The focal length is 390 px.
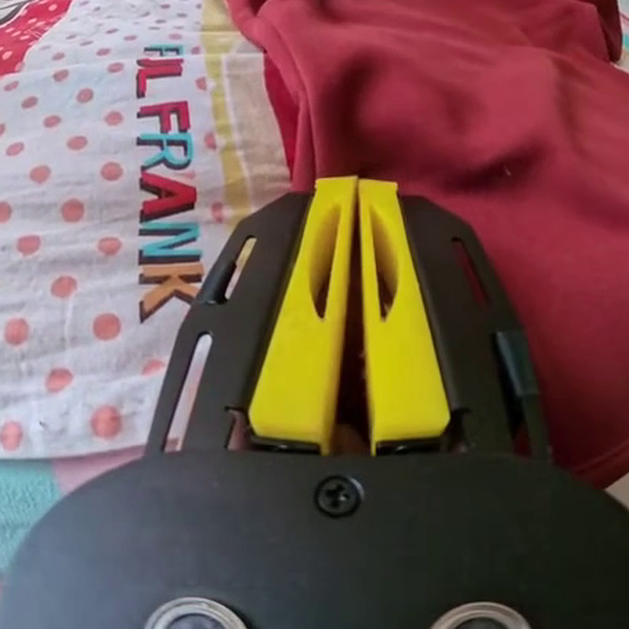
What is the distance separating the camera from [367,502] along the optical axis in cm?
5.5

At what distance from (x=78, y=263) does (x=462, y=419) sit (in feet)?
0.397

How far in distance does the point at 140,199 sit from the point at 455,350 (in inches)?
4.70

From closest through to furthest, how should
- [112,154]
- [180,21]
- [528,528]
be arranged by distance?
[528,528] < [112,154] < [180,21]

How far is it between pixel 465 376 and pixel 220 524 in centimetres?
5.0

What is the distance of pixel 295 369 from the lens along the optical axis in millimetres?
78

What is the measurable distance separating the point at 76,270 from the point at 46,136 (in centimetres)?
7.5

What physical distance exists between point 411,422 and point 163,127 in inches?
6.02

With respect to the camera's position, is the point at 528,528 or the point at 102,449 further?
the point at 102,449

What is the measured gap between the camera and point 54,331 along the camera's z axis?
4.30 inches

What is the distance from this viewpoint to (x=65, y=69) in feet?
0.539

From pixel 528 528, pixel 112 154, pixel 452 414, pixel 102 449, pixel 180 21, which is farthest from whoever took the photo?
pixel 180 21

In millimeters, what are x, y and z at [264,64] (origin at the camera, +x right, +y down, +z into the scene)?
(-31, -137, 186)

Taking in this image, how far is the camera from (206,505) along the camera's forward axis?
56 millimetres

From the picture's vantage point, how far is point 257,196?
146mm

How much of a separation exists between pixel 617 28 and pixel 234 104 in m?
0.634

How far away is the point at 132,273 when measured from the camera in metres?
0.122

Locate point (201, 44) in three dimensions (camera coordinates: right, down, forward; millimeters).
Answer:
(-75, -157, 193)

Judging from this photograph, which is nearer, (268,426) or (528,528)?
(528,528)

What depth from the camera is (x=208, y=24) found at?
8.77 inches

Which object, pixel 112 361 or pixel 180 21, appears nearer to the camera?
pixel 112 361

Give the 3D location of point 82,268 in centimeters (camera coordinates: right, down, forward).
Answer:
(-7.7, -1.1, 11.9)

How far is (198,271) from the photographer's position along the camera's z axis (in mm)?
127
